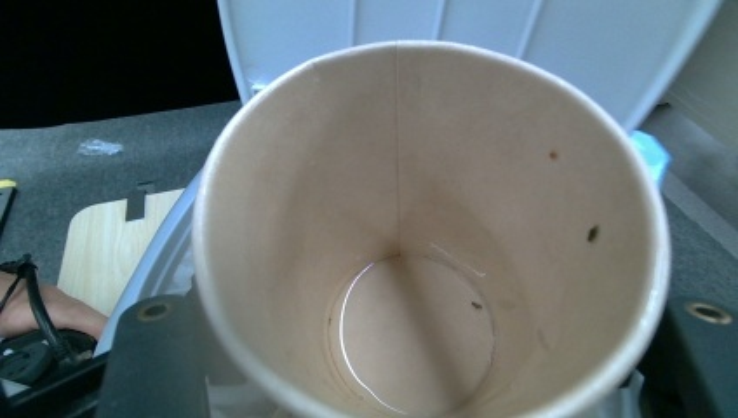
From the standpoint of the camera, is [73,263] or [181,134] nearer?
[73,263]

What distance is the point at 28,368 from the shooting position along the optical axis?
0.758 feet

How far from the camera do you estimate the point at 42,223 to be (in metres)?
1.193

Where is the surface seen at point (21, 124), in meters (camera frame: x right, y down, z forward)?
(-1.136, -0.275, 1.232)

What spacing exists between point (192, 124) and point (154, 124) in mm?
148

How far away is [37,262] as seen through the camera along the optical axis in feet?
3.649

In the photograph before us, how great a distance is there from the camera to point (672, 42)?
0.129m

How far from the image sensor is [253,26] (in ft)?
0.513

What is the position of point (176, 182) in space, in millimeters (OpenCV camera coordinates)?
(-670, -92, 1317)

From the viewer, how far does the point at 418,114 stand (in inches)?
4.38

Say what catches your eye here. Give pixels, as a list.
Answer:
- cup (430, 235)

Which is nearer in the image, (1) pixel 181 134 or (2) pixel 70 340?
(2) pixel 70 340

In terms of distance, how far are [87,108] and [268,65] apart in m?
1.438

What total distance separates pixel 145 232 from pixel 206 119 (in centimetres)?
120.4

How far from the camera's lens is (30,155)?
1.357 meters

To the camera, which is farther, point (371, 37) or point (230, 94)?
point (230, 94)

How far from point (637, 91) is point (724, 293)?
1.439m

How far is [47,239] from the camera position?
1.159 meters
